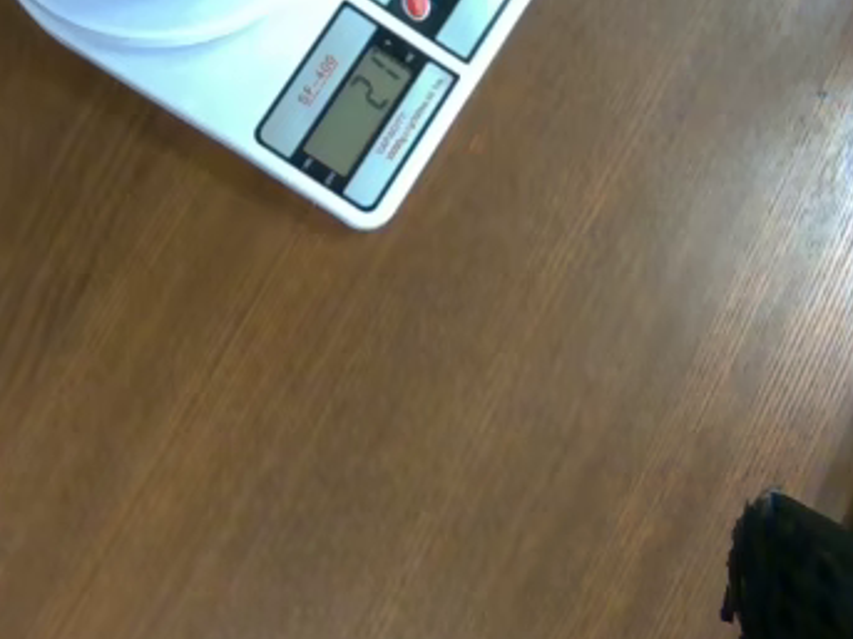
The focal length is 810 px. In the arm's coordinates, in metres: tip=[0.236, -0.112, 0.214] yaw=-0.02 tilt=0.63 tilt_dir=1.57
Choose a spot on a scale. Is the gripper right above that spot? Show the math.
Scale: at (394, 73)
Where the gripper would land: (377, 430)
Error right in the image ≈ 0.006 m
Error up in the image ≈ 0.141 m
Image right, in the arm's axes = (cos(yaw), sin(yaw)) = (cos(-0.02), sin(-0.02)) = (1.000, -0.020)
Image up, in the arm's axes = (-sin(yaw), cos(yaw)) = (0.020, 1.000)
Move = error right · image right + error up · image up = 0.006 · (1.000, -0.020) + 0.141 · (0.020, 1.000) = (0.009, 0.141) m
Goal = tip + move = (0.236, -0.112) + (0.009, 0.141) = (0.245, 0.029) m
Length of the move = √(0.009² + 0.141²) = 0.141 m
Lined up (within 0.02 m)? 0.141 ≥ 0.02, so no
